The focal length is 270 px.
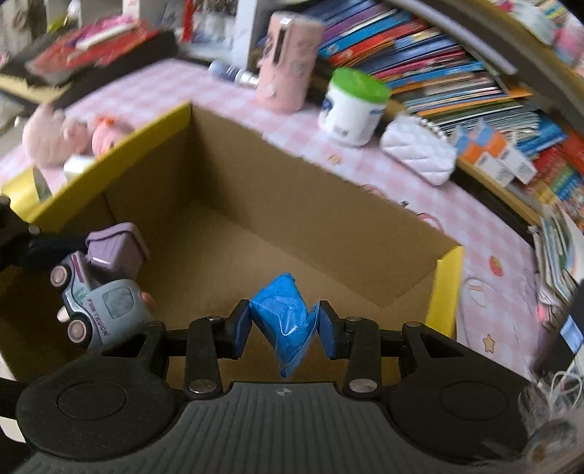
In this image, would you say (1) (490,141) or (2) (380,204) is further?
(1) (490,141)

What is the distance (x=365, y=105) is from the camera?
332 millimetres

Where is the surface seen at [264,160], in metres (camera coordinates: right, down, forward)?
(-0.012, -0.061, 0.197)

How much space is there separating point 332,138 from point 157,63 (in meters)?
0.453

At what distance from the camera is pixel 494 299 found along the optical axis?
290mm

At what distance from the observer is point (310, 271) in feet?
0.855

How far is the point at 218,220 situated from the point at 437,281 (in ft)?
0.682

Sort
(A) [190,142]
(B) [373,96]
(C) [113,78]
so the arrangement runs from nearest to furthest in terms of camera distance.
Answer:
(A) [190,142]
(B) [373,96]
(C) [113,78]

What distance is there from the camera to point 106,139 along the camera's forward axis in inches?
10.14

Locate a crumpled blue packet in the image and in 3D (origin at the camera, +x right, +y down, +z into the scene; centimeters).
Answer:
(287,321), at (0.3, 3.6, 12.0)

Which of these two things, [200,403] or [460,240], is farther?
[460,240]

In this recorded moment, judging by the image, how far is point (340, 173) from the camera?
14.00 inches

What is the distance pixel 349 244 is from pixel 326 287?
0.059 m

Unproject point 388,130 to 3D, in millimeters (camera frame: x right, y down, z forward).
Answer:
(164, -171, 370)

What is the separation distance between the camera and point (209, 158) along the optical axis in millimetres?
223

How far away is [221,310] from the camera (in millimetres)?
225

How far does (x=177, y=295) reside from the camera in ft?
0.737

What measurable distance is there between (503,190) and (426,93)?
0.780 ft
